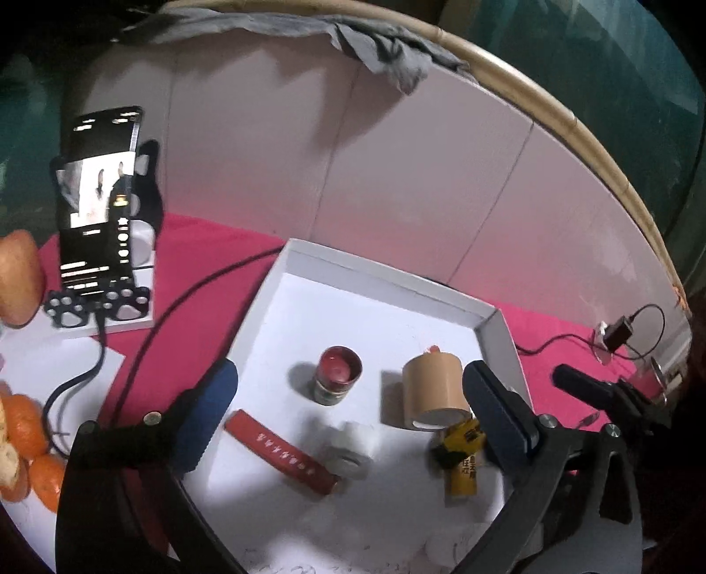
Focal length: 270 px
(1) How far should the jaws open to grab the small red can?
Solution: 25 mm
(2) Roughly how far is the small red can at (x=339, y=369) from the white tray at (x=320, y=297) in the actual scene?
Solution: 108 mm
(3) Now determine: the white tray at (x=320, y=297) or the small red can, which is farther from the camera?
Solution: the white tray
